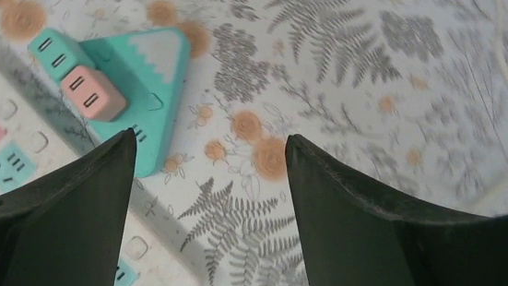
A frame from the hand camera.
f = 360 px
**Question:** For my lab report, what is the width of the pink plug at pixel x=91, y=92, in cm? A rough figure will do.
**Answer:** 3 cm.

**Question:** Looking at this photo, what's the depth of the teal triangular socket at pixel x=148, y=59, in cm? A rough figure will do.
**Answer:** 32 cm.

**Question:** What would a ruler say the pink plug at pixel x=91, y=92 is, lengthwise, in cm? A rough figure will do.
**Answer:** 5 cm.

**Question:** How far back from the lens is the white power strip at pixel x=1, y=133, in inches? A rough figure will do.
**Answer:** 12 in.

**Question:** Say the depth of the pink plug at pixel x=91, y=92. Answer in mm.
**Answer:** 277 mm.

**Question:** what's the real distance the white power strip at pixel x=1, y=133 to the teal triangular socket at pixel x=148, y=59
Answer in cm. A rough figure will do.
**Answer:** 14 cm.

